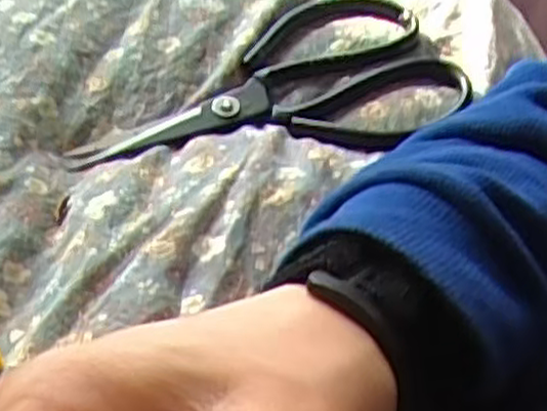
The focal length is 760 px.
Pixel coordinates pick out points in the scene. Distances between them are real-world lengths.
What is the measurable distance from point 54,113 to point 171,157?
0.055m

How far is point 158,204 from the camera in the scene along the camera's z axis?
0.959ft

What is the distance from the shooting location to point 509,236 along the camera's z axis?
21.0 cm

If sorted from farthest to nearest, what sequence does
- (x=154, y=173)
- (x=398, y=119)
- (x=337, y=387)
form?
(x=398, y=119) → (x=154, y=173) → (x=337, y=387)

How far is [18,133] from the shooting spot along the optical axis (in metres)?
0.311

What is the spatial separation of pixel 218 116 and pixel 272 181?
0.172 ft

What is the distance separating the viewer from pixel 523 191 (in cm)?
22.8

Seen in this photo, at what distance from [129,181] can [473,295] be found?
0.153 m

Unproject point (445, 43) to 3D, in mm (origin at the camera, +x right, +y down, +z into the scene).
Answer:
(85, -80, 380)

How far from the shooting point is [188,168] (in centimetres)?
30.9

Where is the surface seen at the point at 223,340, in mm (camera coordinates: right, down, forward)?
(-10, 28, 160)

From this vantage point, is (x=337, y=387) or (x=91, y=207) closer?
(x=337, y=387)

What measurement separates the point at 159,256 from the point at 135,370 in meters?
0.120

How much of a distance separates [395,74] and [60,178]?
15.9 cm

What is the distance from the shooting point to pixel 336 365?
0.159 meters

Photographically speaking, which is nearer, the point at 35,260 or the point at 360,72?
the point at 35,260

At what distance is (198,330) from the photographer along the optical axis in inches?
6.47

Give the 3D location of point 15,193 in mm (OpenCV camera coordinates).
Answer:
(-98, -5, 291)

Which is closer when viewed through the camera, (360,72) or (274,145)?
(274,145)

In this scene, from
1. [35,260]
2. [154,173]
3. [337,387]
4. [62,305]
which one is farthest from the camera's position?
[154,173]

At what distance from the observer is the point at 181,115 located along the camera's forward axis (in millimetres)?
338

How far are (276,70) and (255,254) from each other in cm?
11.3

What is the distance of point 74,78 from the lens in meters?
0.343
